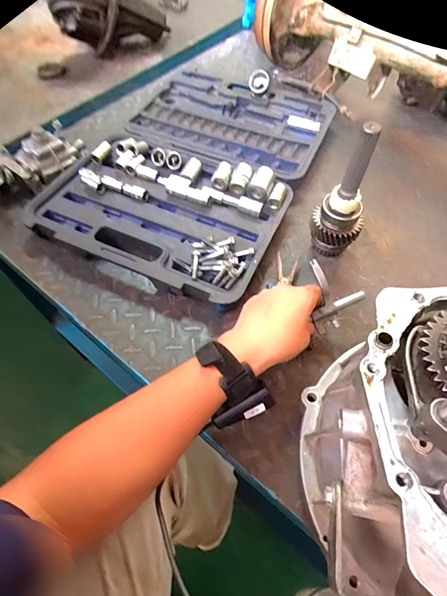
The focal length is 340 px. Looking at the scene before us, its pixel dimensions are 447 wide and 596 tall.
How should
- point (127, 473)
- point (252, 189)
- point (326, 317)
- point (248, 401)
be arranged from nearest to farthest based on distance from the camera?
point (127, 473) → point (248, 401) → point (326, 317) → point (252, 189)

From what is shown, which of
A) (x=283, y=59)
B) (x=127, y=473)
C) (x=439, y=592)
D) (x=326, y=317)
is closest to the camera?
(x=439, y=592)

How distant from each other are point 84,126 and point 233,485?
2.413ft

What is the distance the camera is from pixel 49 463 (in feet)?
0.939

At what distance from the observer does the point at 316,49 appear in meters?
0.779

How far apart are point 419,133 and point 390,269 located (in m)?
0.367

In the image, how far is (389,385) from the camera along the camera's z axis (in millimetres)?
256

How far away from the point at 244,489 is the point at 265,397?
0.572 meters

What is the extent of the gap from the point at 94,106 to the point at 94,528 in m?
0.699

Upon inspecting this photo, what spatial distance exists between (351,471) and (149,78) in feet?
2.823

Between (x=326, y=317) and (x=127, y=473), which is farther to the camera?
(x=326, y=317)

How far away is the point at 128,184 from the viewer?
0.557 meters

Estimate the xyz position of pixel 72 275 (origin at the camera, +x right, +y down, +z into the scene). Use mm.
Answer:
(-226, -34, 504)

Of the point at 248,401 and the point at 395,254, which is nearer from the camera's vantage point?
the point at 248,401

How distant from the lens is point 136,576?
343 millimetres

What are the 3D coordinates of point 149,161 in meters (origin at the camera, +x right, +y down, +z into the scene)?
(-0.124, -0.230, 0.569)

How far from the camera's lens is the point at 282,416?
0.419 m

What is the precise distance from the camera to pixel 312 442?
0.362 meters

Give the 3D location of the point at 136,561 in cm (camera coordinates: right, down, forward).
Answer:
(-8.8, 26.7, 34.3)

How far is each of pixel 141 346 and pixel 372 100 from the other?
2.356ft

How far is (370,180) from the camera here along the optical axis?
654mm

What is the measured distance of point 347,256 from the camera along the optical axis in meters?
0.546

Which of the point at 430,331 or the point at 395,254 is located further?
the point at 395,254
